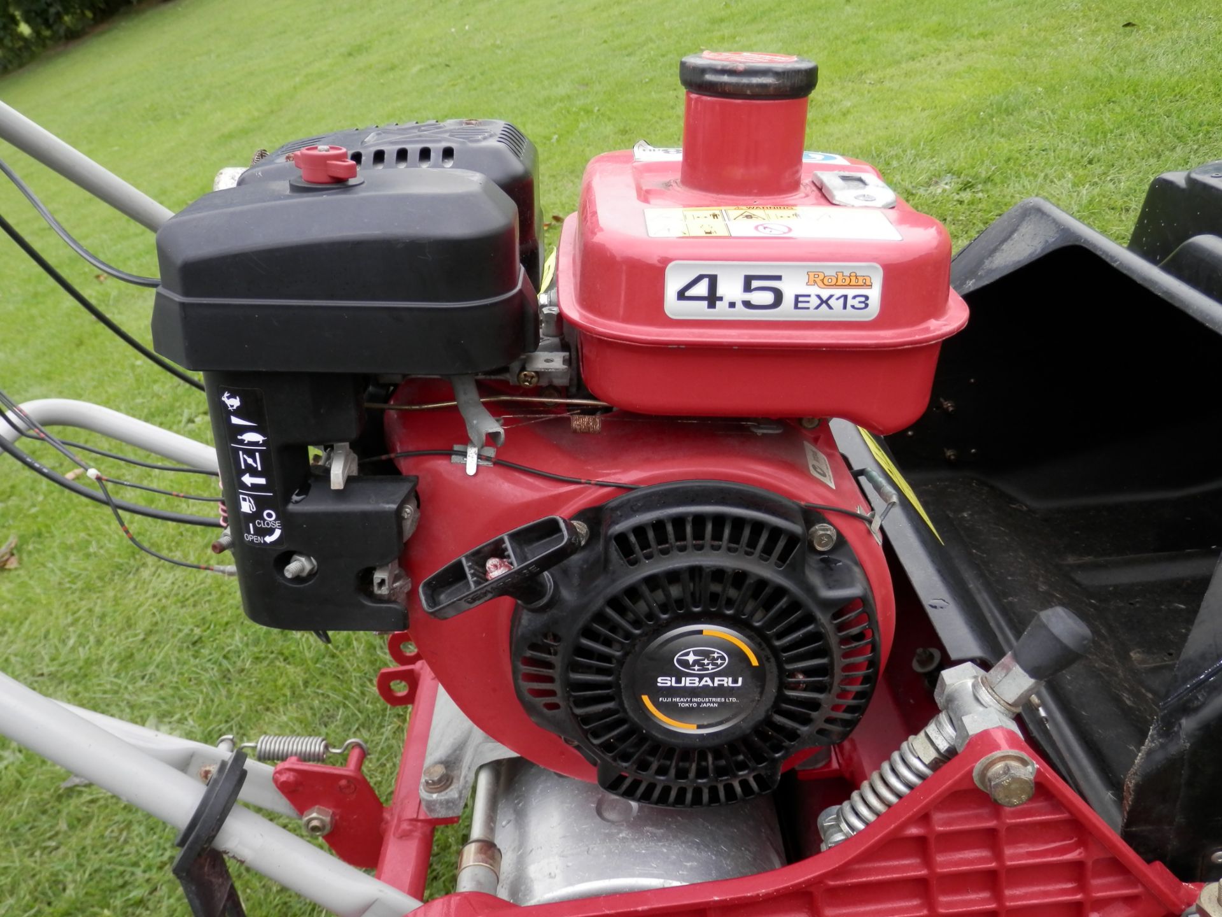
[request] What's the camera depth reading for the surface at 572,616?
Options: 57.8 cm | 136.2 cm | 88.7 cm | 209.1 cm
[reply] 57.8 cm
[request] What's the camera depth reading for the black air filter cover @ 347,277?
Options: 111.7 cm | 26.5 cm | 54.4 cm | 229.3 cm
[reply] 54.4 cm
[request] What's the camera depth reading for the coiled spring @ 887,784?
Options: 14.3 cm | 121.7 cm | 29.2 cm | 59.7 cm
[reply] 59.7 cm
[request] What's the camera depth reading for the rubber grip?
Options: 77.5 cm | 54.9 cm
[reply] 54.9 cm
